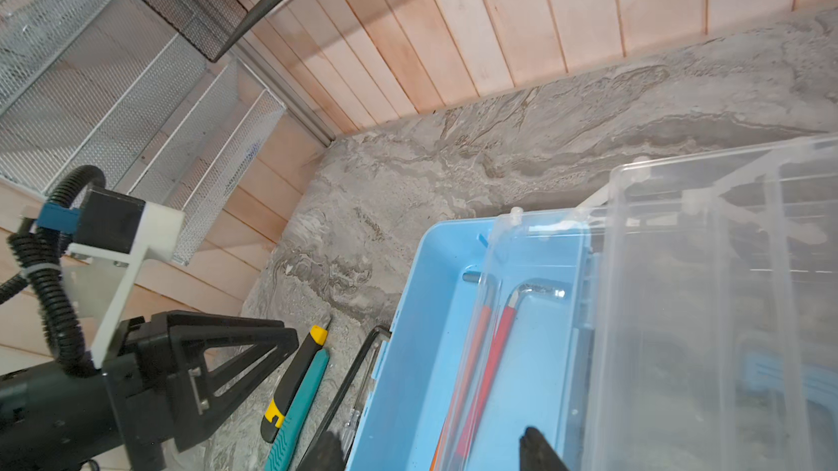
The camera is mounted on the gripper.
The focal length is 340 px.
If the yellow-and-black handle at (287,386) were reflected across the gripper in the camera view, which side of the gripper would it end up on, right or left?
right
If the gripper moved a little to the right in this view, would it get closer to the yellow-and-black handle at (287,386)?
no
